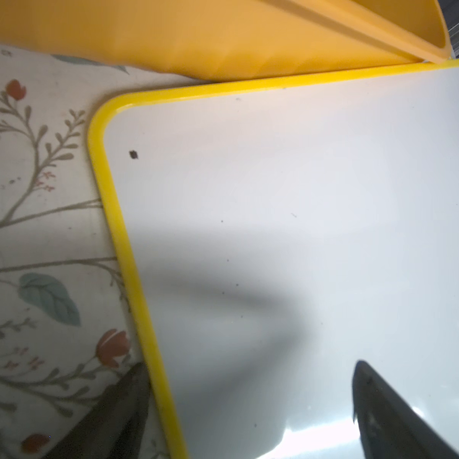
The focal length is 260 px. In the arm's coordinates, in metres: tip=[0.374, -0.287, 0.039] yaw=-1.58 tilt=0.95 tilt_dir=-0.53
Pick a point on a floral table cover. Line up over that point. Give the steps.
Floral table cover: at (9, 333)
Spot straight below the gripper: (228, 368)
Error right in the image: about -0.073 m
Error up in the image: about 0.015 m
Image right, in the arm's axes = (cos(yaw), sin(yaw)) = (cos(-1.58), sin(-1.58)) = (-0.009, -1.000)
Image up, in the arm's axes = (-sin(yaw), cos(yaw)) = (1.000, -0.009)
Move = error right * image right + error up * image up = -0.073 * (-0.009, -1.000) + 0.015 * (1.000, -0.009) = (0.016, 0.073) m
Target = tip + move = (0.374, -0.287) + (0.016, 0.073) = (0.390, -0.214) m
Length of the move = sqrt(0.016^2 + 0.073^2) = 0.075 m
Lined up before the move (within 0.02 m)? 0.075 >= 0.02, so no
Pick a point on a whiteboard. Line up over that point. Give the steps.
Whiteboard: at (343, 217)
Spot straight below the gripper: (228, 368)
Error right in the image: about 0.048 m
Error up in the image: about 0.064 m
Image right, in the arm's axes = (cos(yaw), sin(yaw)) = (cos(-1.58), sin(-1.58)) = (-0.009, -1.000)
Image up, in the arm's axes = (-sin(yaw), cos(yaw)) = (1.000, -0.009)
Move = error right * image right + error up * image up = 0.048 * (-0.009, -1.000) + 0.064 * (1.000, -0.009) = (0.064, -0.049) m
Target = tip + move = (0.374, -0.287) + (0.064, -0.049) = (0.438, -0.336) m
Length of the move = sqrt(0.064^2 + (-0.049)^2) = 0.081 m
Lined up before the move (within 0.02 m)? 0.081 >= 0.02, so no
